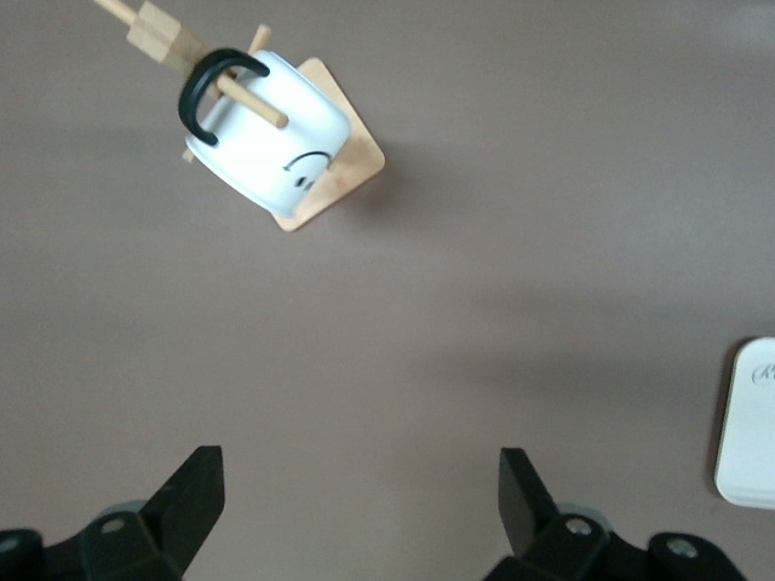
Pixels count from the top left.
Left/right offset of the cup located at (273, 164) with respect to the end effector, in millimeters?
Best guess: 70 mm left.
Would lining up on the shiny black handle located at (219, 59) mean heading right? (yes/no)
no
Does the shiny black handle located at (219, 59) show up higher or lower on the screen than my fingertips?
In the image, the shiny black handle located at (219, 59) appears higher than the fingertips.
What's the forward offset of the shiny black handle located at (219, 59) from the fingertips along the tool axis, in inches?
Approx. 5.2 in.
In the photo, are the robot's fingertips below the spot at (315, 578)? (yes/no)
No.
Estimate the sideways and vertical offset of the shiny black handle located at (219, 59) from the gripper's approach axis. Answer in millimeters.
The gripper should go 93 mm left and 193 mm up.
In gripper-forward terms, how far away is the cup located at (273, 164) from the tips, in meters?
Around 0.164 m forward.
